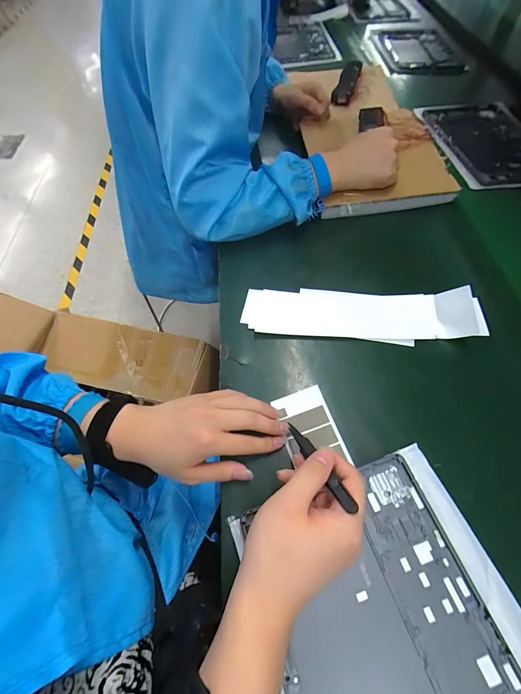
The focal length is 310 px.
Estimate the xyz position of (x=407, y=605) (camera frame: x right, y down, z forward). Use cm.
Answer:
(12.0, 21.0, 24.9)

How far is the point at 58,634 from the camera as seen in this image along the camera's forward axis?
0.513 ft

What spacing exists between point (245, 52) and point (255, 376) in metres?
0.369

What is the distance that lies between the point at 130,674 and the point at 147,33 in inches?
24.20

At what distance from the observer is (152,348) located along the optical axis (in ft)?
3.000

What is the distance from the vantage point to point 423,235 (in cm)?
52.5

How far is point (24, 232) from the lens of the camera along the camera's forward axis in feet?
5.296

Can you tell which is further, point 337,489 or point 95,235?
point 95,235

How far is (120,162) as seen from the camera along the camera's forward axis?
597mm

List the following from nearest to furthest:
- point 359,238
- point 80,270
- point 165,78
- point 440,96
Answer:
point 165,78 → point 359,238 → point 440,96 → point 80,270

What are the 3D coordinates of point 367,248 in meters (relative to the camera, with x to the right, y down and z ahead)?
(0.191, -0.176, 0.548)

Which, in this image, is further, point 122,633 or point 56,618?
point 122,633

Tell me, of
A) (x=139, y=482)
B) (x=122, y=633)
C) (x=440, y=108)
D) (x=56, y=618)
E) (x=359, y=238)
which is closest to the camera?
(x=56, y=618)

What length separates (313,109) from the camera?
581 mm

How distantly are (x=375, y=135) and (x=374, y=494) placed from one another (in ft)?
1.589

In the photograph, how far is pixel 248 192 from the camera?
0.428m

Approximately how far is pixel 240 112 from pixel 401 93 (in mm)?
613

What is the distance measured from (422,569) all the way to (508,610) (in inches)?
2.50

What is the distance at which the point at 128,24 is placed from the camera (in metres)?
0.378

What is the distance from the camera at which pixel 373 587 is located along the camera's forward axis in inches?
10.07

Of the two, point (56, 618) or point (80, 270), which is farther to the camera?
point (80, 270)

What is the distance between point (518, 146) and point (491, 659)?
781 millimetres

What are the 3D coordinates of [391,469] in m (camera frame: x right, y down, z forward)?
(0.128, 0.119, 0.298)
